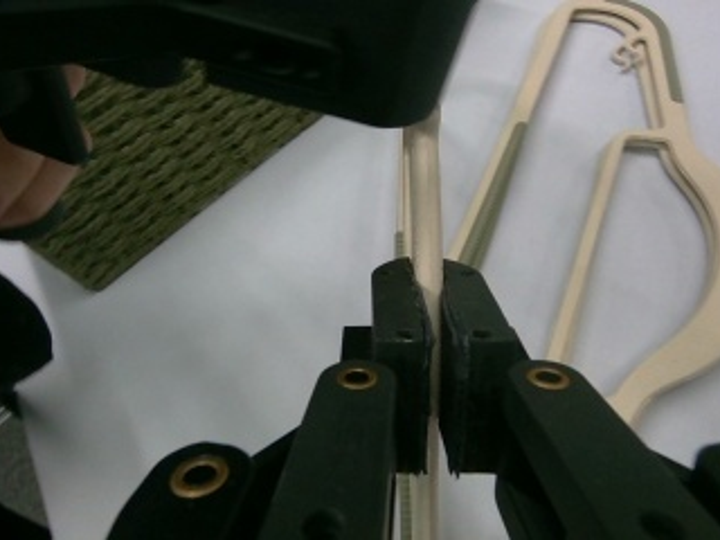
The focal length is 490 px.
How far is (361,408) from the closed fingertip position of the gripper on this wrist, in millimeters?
50

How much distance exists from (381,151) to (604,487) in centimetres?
28.6

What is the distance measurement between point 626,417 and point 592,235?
89mm

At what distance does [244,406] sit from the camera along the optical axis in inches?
9.43

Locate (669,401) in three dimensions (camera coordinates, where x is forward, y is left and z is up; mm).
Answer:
(176, -115, -49)

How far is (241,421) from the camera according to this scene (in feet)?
0.769

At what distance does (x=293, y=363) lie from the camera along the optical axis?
0.244m

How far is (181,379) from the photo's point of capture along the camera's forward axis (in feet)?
0.862

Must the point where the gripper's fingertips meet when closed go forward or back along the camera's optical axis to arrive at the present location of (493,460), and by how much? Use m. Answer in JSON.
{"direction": "back", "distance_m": 0.032}

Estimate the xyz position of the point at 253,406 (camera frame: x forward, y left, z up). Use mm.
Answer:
(238, 51, -66)

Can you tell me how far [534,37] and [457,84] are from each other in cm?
6.6

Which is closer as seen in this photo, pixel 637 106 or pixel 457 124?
pixel 637 106

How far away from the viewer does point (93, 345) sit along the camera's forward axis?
30.2cm

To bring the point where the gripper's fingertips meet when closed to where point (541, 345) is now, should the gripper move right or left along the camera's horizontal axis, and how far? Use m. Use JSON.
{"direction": "right", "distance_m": 0.064}

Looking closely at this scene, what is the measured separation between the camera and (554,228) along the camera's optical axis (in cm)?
23.9

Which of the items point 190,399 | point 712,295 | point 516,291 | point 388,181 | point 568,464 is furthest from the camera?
point 388,181

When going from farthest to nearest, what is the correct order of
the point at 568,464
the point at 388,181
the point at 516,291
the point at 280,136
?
the point at 280,136
the point at 388,181
the point at 516,291
the point at 568,464

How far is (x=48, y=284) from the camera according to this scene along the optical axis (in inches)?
14.03

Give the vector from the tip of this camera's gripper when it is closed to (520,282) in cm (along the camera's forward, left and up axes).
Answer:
(11.5, -6.2, 0.1)

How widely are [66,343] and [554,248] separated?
0.293 m

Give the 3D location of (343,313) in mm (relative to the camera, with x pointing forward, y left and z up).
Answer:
(252, 8, -23)

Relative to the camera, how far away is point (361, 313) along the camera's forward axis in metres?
0.248

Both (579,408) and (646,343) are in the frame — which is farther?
(646,343)

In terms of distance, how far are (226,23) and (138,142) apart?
0.845 feet

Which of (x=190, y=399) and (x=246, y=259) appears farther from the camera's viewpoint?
(x=246, y=259)

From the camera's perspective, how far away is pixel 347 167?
12.62 inches

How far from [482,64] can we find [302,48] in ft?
1.004
